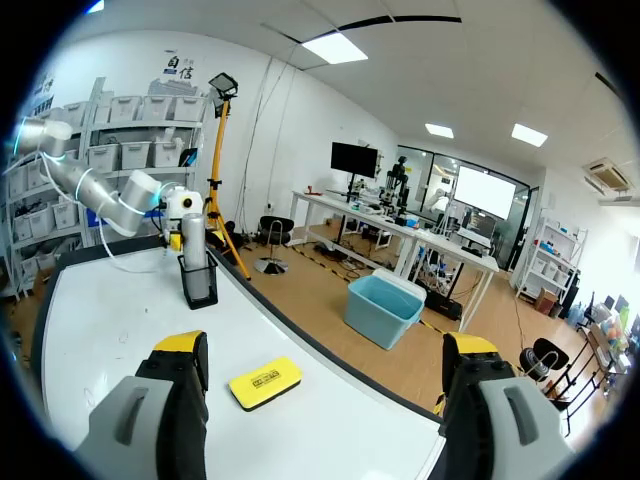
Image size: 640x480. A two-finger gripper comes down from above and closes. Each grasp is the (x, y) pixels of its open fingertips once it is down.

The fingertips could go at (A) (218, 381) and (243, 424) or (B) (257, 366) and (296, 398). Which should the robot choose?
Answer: B

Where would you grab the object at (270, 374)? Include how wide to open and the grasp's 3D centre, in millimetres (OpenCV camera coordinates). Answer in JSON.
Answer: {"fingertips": [[253, 368], [282, 406]], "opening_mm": 81, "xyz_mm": [-89, 215, 258]}

